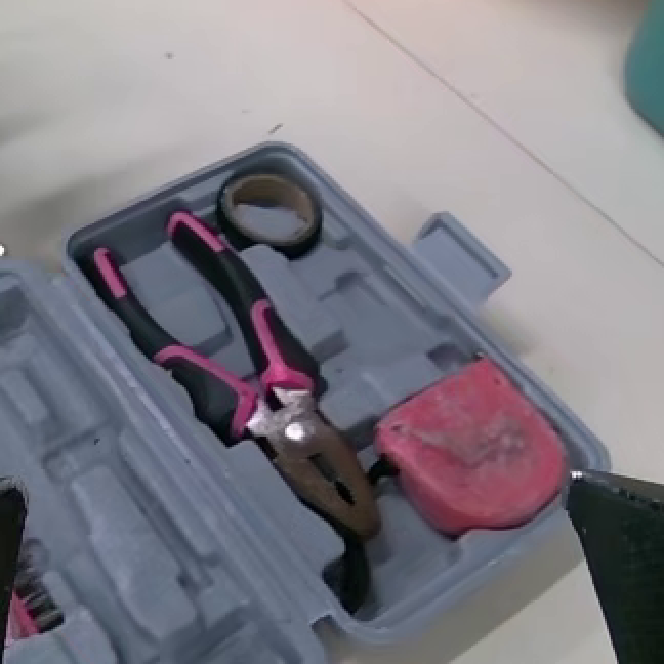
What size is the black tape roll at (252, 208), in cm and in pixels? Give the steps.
True span ≈ 4.4 cm
Endpoints: (217, 201), (319, 222)
Span in pixels = √((319 - 217)² + (222 - 201)²) = 104 px
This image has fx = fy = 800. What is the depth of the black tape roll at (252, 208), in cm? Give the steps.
Distance from the camera = focal length × true span / span in pixels = 800 × 4.4 / 104 = 33.8 cm
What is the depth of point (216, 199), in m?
0.34
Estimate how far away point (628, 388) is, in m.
0.32
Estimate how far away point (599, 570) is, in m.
0.10
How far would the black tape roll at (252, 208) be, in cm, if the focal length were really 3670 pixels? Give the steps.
Distance from the camera = focal length × true span / span in pixels = 3670 × 4.4 / 104 = 155.3 cm
